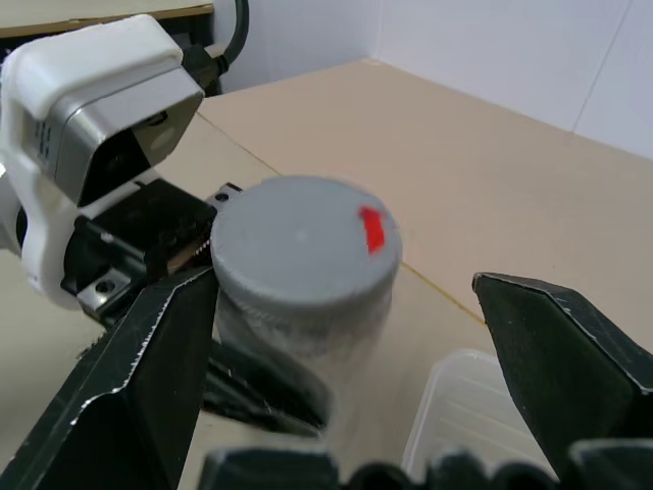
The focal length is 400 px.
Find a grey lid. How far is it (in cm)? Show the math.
Pixel: (291, 252)
Edge pixels: (211, 247), (401, 247)
Size in pixels = 401 - 211 = 190 px
Physical size ≈ 4.5 cm
Distance from the camera = focal length × physical size / size in pixels = 400 × 4.5 / 190 = 9.5 cm
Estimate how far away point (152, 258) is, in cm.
13.1
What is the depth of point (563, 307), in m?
0.07
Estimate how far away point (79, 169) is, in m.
0.10
